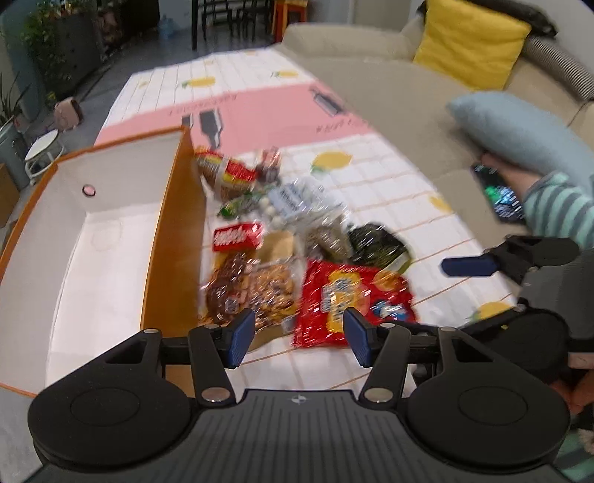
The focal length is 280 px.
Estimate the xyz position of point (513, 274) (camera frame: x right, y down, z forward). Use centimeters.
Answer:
(16.1, 1.9, 16.1)

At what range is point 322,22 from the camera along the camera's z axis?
6.493ft

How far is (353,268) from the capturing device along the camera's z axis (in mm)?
274

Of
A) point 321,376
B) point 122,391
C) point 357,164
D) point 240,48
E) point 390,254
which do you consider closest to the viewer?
point 122,391

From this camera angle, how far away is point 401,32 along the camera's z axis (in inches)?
40.55

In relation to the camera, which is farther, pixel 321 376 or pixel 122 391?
pixel 321 376

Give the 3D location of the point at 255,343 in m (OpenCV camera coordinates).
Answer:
(-0.042, 0.091, 0.251)

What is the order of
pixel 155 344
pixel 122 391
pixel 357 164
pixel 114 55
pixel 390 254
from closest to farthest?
1. pixel 122 391
2. pixel 155 344
3. pixel 390 254
4. pixel 357 164
5. pixel 114 55

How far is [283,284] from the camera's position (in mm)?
273

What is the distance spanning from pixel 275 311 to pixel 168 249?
4.54 inches

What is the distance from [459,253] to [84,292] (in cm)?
49.0

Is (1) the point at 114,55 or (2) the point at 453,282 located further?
(1) the point at 114,55

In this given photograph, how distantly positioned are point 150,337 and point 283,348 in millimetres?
187

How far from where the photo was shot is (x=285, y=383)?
0.234 metres

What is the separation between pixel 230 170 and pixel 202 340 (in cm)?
25.8

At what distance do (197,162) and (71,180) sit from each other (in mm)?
199

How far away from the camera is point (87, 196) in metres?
0.314

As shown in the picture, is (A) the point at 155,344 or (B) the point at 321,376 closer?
(A) the point at 155,344

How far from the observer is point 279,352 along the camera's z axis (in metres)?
0.252

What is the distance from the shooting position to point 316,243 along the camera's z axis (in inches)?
11.68

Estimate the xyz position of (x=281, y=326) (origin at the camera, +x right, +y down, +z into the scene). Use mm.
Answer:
(-17, 75, 260)

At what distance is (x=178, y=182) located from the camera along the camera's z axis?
0.236 meters

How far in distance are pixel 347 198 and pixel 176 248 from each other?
0.243 meters
